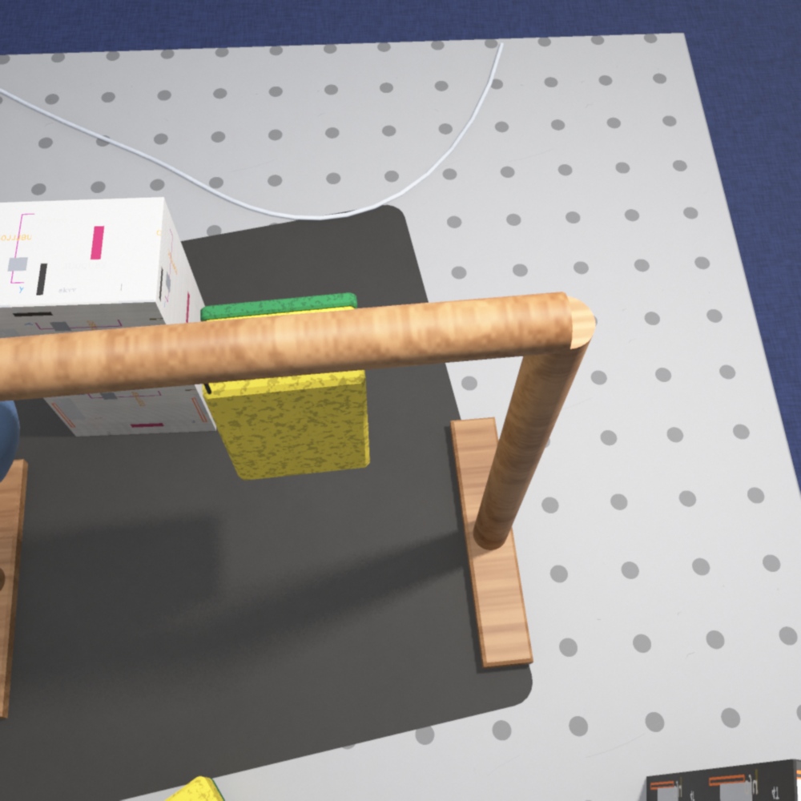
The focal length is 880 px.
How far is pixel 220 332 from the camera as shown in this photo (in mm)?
299

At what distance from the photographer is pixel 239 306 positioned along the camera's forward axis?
1.153 feet

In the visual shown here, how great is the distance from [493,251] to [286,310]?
0.337 metres

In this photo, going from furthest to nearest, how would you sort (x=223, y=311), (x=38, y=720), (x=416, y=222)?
(x=416, y=222) → (x=38, y=720) → (x=223, y=311)

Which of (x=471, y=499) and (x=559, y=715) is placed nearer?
(x=559, y=715)

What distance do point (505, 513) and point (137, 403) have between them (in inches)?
9.43

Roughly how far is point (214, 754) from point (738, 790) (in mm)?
290

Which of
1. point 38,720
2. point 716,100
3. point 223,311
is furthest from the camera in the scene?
point 716,100

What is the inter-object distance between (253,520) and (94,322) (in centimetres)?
17.5

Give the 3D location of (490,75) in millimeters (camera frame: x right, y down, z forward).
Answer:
(74, -268, 729)

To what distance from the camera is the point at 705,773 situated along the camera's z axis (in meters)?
0.412

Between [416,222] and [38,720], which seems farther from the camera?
[416,222]

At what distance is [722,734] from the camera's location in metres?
0.519

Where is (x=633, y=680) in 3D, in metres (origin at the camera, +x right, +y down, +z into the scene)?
(0.141, 0.169, 0.532)

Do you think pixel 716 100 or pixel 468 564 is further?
pixel 716 100

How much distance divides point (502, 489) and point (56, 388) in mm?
232

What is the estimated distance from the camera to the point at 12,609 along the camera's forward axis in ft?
1.767

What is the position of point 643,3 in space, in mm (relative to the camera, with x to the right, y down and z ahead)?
(488, -797, 1773)

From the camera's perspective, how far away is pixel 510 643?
1.733ft

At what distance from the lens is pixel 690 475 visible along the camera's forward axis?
587 mm

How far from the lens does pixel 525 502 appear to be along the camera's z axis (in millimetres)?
578

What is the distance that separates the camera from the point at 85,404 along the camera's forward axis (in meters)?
0.549

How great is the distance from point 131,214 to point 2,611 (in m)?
0.256
